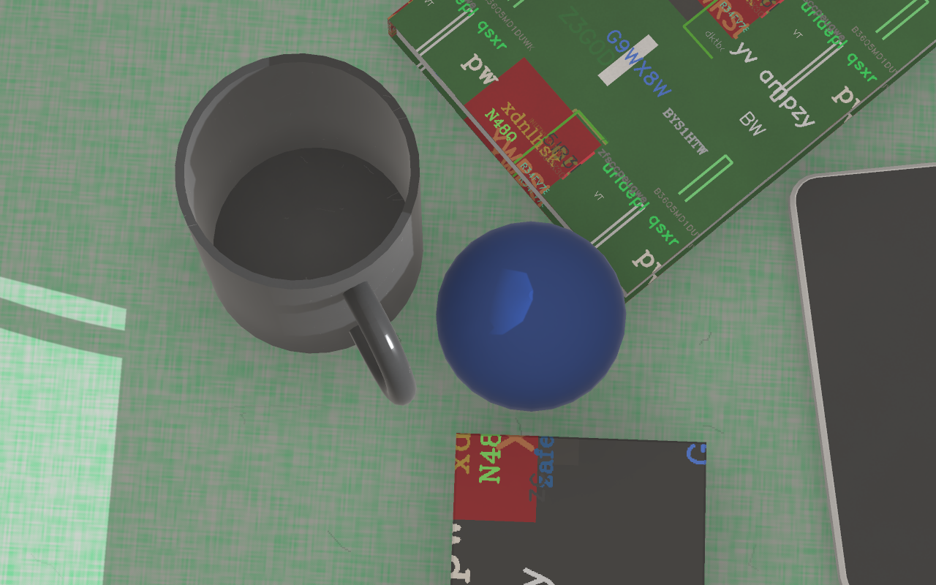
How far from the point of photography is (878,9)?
2.926 ft

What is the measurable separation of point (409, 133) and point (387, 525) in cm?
15.6

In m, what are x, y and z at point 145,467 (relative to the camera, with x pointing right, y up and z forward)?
(-0.116, -0.063, 0.871)

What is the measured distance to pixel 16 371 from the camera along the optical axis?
0.879 meters

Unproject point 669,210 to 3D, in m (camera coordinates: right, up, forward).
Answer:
(0.073, 0.029, 0.874)

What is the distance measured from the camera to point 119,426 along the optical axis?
2.869 feet

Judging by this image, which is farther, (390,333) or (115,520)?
(115,520)

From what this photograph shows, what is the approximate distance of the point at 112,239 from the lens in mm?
890

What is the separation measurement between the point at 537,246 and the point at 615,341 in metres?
0.043

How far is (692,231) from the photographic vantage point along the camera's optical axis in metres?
0.872

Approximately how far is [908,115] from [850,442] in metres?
0.128

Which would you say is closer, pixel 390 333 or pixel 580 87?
pixel 390 333

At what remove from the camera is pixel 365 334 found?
793 millimetres

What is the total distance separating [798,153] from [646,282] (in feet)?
0.237

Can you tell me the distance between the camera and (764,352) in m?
0.882

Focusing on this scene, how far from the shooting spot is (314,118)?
858mm

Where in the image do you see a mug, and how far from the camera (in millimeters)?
[307, 208], 889 millimeters
